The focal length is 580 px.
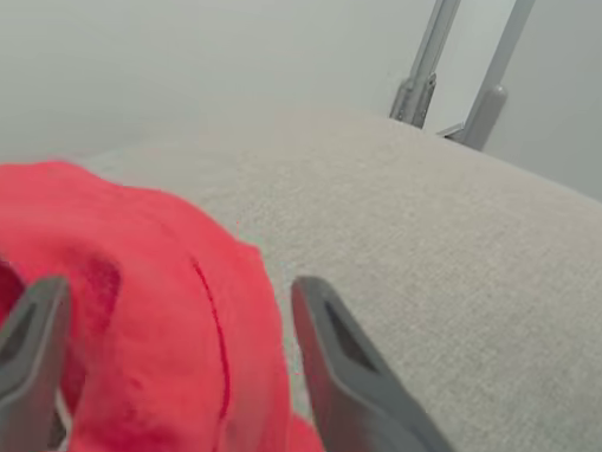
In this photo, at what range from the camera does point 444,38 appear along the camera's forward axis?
118.2 cm

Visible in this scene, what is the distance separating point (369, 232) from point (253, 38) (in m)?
0.563

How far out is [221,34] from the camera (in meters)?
0.777

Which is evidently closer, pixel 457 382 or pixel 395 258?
pixel 457 382

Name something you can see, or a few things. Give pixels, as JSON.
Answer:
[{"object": "garment", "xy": [150, 341]}]

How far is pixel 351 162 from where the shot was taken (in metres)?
0.427

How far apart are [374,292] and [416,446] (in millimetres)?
222

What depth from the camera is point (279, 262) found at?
295 millimetres

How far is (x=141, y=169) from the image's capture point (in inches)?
13.86

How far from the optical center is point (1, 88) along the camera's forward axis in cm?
57.5

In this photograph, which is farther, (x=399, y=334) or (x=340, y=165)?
(x=340, y=165)

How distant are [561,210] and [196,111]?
1.689 feet

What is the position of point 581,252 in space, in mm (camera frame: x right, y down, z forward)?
(173, 18, 395)

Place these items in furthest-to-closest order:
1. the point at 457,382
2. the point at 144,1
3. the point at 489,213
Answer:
the point at 144,1
the point at 489,213
the point at 457,382

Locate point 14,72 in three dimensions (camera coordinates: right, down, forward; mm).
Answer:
(-302, -164, 578)

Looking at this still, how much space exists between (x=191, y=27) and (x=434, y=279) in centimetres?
54.0

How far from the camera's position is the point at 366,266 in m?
0.312

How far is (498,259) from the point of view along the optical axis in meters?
0.356
